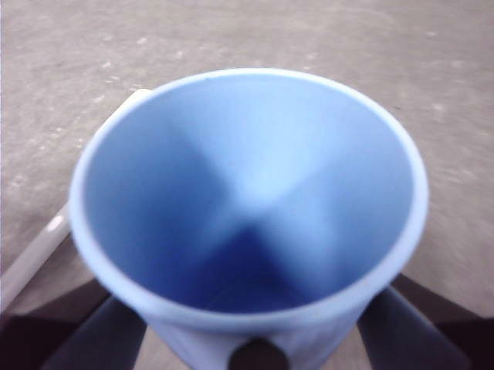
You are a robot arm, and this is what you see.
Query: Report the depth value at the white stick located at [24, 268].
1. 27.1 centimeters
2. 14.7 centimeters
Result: 1. 27.1 centimeters
